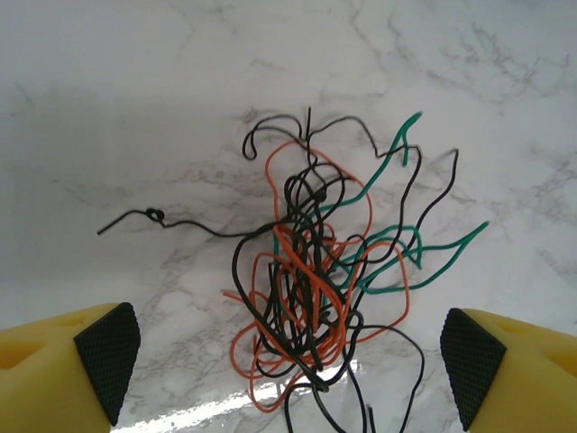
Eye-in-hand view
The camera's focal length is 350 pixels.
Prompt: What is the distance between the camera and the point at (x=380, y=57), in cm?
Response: 27.3 centimeters

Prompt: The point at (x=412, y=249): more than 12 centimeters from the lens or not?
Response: yep

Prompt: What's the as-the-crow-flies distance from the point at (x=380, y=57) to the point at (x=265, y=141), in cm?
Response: 12.4 centimeters

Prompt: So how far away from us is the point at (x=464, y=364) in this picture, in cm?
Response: 8.5 centimeters

